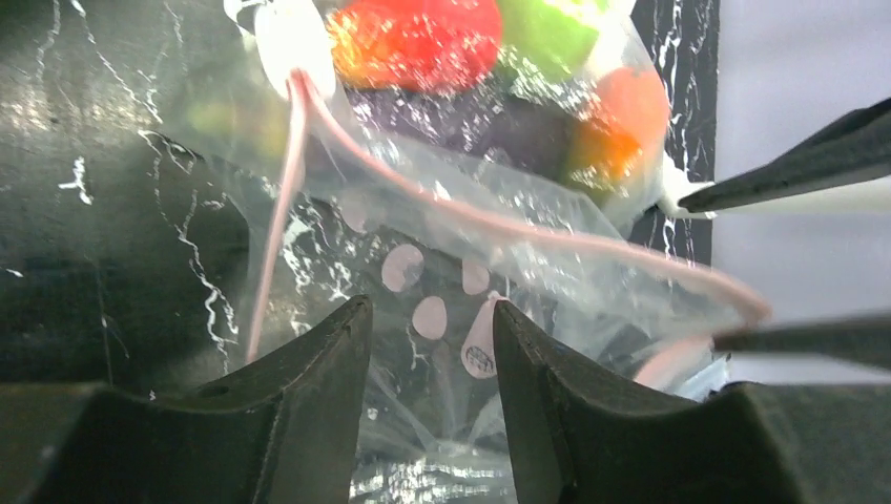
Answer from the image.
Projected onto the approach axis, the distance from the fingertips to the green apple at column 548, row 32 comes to 5 inches.
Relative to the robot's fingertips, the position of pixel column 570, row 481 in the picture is lower.
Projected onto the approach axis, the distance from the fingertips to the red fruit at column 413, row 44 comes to 4 inches.
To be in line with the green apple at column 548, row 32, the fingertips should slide 2 inches to the right.
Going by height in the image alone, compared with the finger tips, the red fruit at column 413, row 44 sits higher.
